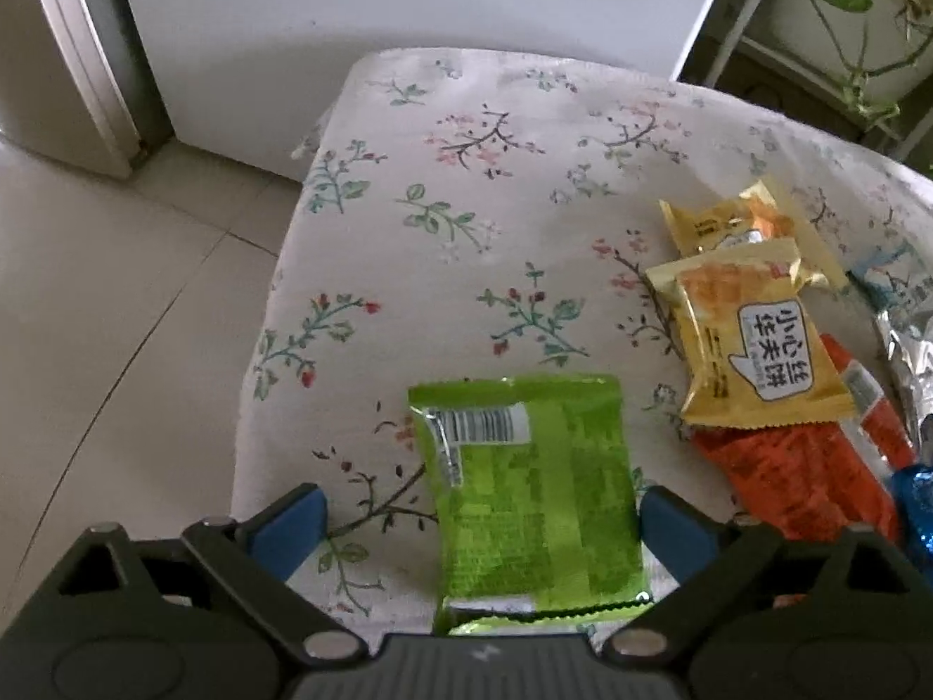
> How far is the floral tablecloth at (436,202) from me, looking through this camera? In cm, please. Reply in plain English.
The floral tablecloth at (436,202) is at a depth of 20.8 centimeters.
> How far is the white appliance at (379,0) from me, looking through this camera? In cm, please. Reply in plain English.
The white appliance at (379,0) is at a depth of 28.8 centimeters.
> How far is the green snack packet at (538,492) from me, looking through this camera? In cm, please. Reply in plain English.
The green snack packet at (538,492) is at a depth of 14.3 centimeters.
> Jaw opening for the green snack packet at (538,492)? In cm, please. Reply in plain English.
The green snack packet at (538,492) has a width of 5.7 centimeters.
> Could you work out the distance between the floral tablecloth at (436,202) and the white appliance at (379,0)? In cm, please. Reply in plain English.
The estimated distance from the white appliance at (379,0) to the floral tablecloth at (436,202) is 20.5 centimeters.
